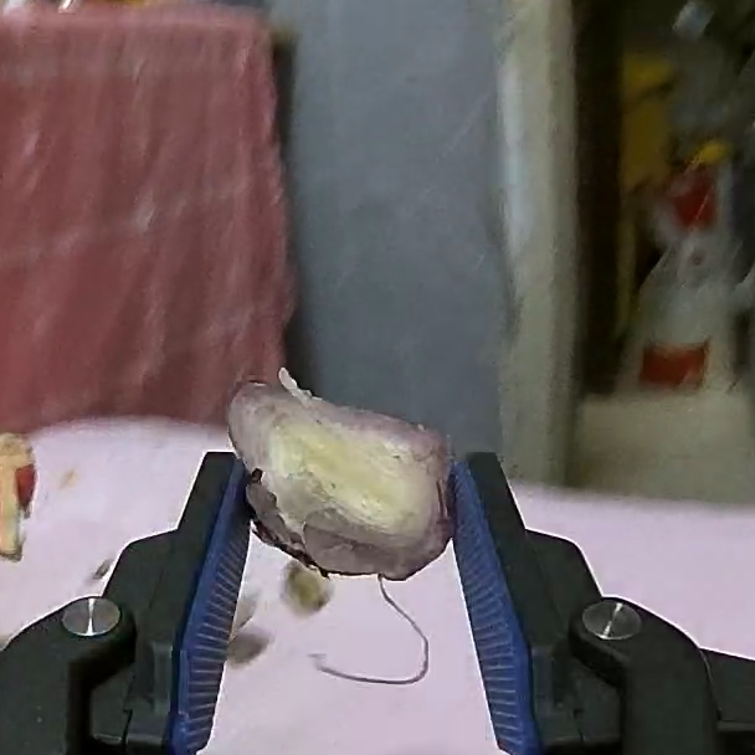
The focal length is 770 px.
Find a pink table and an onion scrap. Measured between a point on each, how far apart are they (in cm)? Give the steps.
Pink table: at (719, 627), depth ≈ 21.7 cm
Onion scrap: at (339, 492), depth ≈ 11.1 cm
Offset in the image plane ≈ 15.6 cm
Depth offset = 21.7 - 11.1 = 10.6 cm
Total distance = √(offset in the image plane² + depth offset²) = √(15.6² + 10.6²) = 18.9 cm
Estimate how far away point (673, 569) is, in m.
0.256
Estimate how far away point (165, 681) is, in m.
0.069
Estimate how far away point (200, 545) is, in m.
0.091
